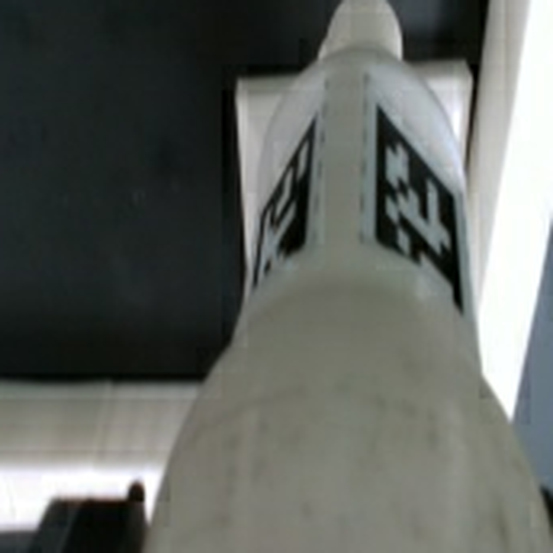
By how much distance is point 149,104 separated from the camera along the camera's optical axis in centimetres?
19.3

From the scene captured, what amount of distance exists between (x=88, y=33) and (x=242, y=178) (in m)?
0.061

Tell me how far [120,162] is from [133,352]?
0.174ft

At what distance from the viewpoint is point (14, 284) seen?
21.9 cm

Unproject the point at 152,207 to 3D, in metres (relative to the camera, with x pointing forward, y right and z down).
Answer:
(0.207, -0.050, -0.016)

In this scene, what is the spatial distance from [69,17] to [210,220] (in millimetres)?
65

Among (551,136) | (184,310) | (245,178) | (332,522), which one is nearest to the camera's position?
(332,522)

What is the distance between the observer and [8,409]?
22.6cm

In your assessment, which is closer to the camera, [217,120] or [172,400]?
[217,120]

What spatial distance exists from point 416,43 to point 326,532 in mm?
148

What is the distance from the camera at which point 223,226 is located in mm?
210

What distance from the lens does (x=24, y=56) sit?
0.188 m

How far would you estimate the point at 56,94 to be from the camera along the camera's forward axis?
192 mm

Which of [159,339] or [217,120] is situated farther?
[159,339]

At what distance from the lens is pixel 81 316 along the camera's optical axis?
0.224 meters

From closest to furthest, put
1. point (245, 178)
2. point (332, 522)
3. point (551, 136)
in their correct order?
1. point (332, 522)
2. point (551, 136)
3. point (245, 178)

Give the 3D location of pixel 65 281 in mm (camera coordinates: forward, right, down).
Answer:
(219, -88, 1)

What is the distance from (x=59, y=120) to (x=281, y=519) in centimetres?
16.4

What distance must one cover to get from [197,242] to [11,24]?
79 mm

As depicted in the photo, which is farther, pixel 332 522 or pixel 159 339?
pixel 159 339

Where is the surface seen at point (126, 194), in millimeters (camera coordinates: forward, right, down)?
(205, -59, -18)

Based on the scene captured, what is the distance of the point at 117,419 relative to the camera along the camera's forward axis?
0.221m

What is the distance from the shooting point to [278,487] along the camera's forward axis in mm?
63
